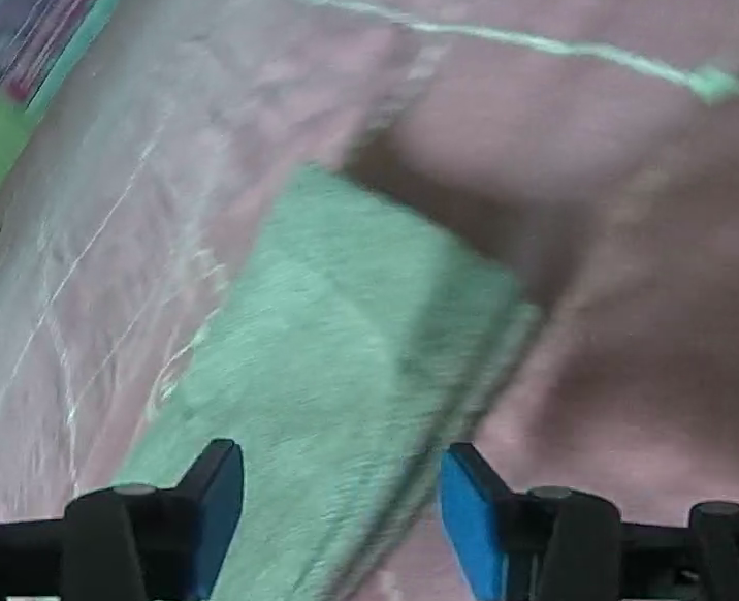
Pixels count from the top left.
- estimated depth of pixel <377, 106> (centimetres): 30
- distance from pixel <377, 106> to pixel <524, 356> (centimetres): 15
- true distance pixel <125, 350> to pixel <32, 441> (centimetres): 12
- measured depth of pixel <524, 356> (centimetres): 18
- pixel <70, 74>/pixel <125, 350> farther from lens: pixel <70, 74>
